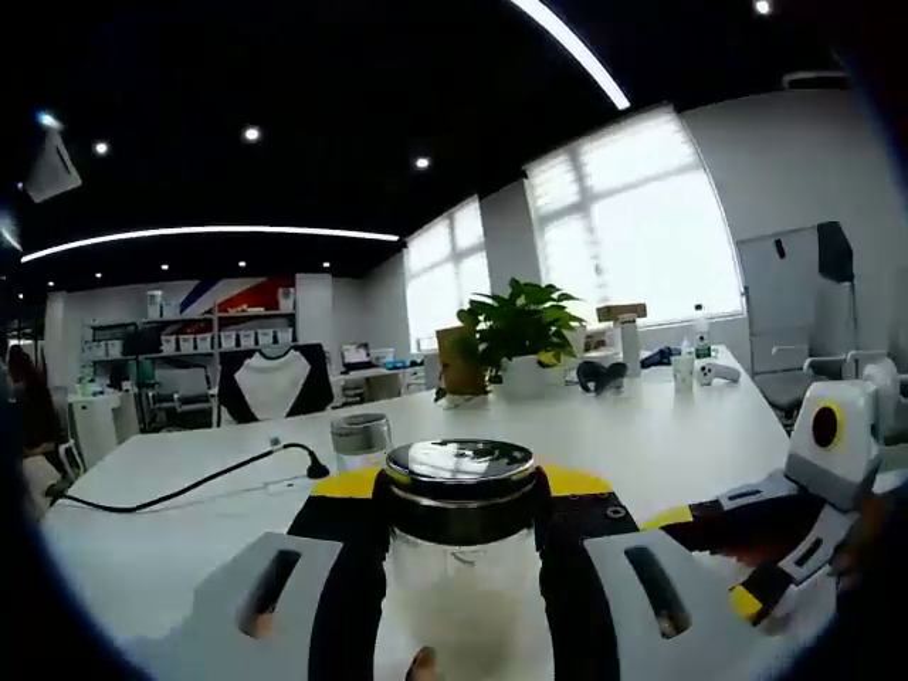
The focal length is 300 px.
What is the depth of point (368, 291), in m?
5.497
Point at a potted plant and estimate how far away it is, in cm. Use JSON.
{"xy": [518, 339], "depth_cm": 88.4}
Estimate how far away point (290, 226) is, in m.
3.007
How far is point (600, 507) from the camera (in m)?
0.067
